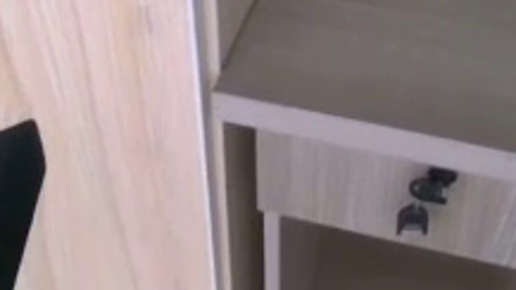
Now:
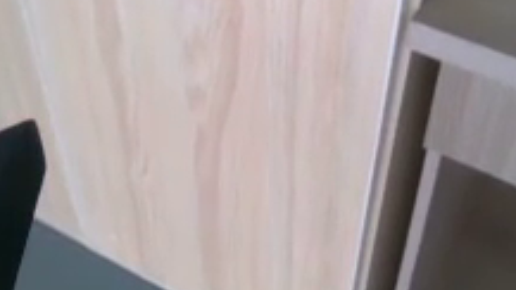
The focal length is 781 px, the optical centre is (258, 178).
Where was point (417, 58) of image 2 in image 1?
[229, 127]
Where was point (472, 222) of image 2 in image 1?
[332, 242]
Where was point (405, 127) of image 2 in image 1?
[235, 192]
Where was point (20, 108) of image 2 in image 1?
out of view
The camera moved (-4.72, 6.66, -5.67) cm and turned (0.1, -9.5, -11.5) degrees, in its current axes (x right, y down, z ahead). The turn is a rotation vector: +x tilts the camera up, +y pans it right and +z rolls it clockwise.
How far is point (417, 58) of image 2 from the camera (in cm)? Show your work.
In image 1: (229, 127)
Lens distortion: small
With the camera's turn undone = (229, 127) rotated by (-0.1, 9.5, 11.5) degrees = (369, 136)
Parallax in y = 136 - 58 = 78 px
Pixels from centre = 136 - 178 = -42 px
Depth = (focal length * move down - pixels from centre * move ahead) / parallax = (781 * 6.66 - (-42) * (-5.67)) / 78 = (5201.46 - 238.14) / 78 = 4963.32 / 78 = 63.6 cm
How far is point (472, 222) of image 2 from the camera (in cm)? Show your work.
In image 1: (332, 242)
Lens distortion: small
With the camera's turn undone = (332, 242) rotated by (-0.1, 9.5, 11.5) degrees = (450, 272)
Parallax in y = 272 - 222 = 50 px
Pixels from centre = 272 - 178 = 94 px
Depth = (focal length * move down - pixels from centre * move ahead) / parallax = (781 * 6.66 - 94 * (-5.67)) / 50 = (5201.46 - (-532.98)) / 50 = 5734.44 / 50 = 114.7 cm
